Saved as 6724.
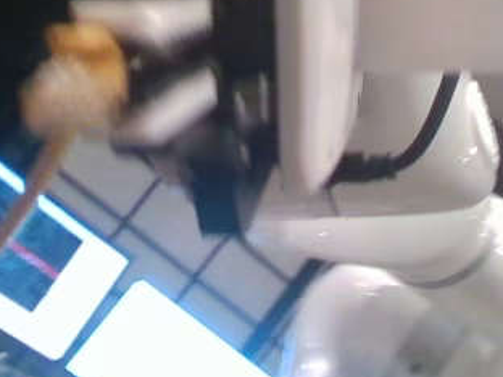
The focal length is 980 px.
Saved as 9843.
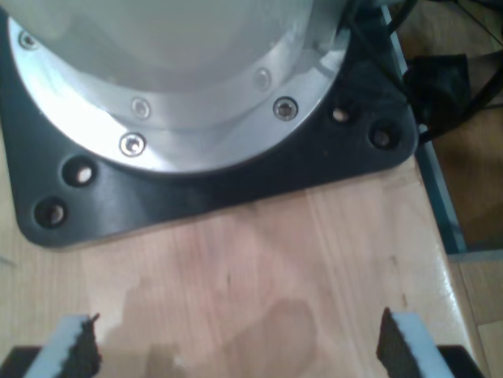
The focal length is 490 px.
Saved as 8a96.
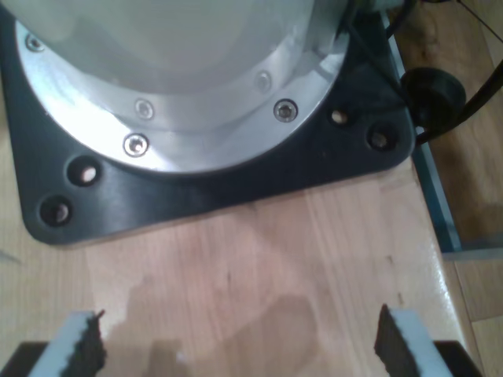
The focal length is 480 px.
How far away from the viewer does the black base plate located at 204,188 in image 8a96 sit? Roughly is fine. It's 0.2 metres away.
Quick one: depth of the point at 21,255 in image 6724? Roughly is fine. It's 2.0 metres away.
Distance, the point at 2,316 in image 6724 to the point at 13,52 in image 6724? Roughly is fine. About 0.9 metres.
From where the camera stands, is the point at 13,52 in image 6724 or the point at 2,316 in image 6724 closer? The point at 2,316 in image 6724 is closer to the camera.
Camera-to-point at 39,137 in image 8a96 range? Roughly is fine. The point at 39,137 in image 8a96 sits about 0.2 metres away.
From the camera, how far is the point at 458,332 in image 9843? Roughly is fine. The camera is 0.2 metres from the point at 458,332 in image 9843.
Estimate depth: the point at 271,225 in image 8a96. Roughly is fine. It's roughly 0.2 metres from the lens.
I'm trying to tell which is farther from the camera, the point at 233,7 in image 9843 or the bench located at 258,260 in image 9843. the bench located at 258,260 in image 9843
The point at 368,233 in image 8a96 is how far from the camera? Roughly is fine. Approximately 0.2 metres.
